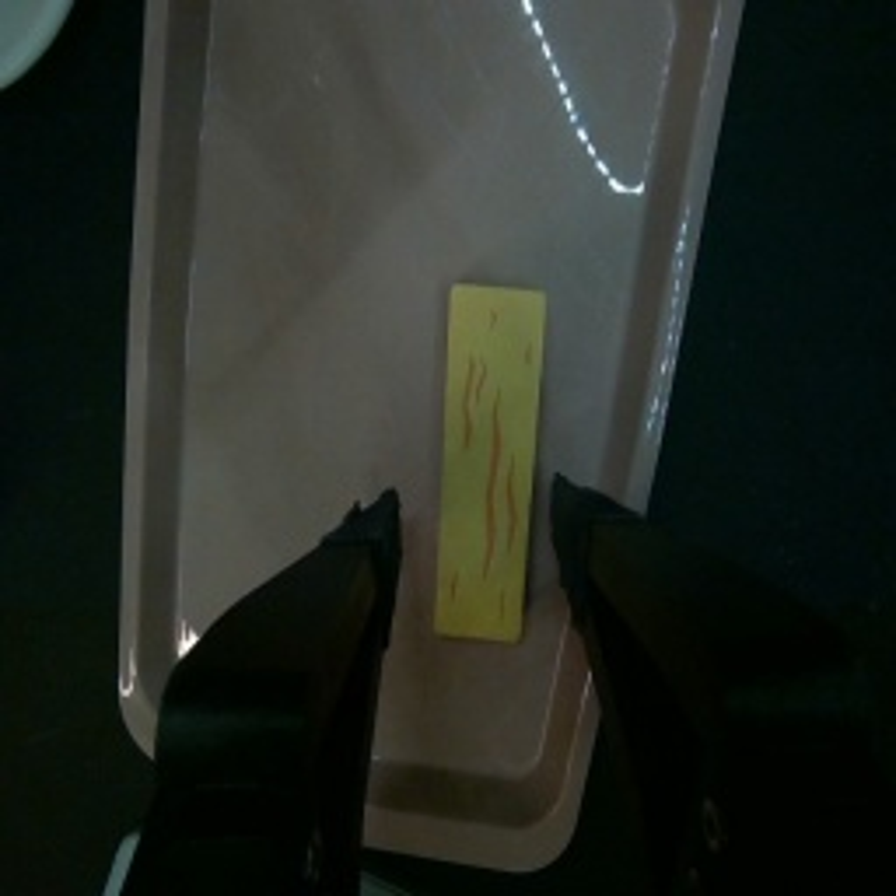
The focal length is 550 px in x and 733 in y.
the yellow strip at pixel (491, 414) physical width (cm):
2.6
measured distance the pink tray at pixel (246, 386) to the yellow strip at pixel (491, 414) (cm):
7.2
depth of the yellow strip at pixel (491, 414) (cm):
15.0
